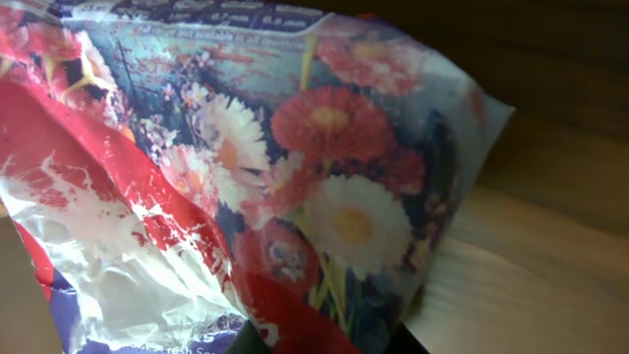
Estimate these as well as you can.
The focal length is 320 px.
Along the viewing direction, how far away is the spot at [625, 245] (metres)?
0.091m.
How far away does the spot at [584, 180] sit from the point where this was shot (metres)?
0.089m.
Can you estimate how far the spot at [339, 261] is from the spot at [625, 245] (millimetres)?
87mm.
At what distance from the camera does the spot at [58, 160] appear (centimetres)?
12.0cm.
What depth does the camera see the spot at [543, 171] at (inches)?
3.6in.
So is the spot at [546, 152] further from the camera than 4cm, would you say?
Yes.
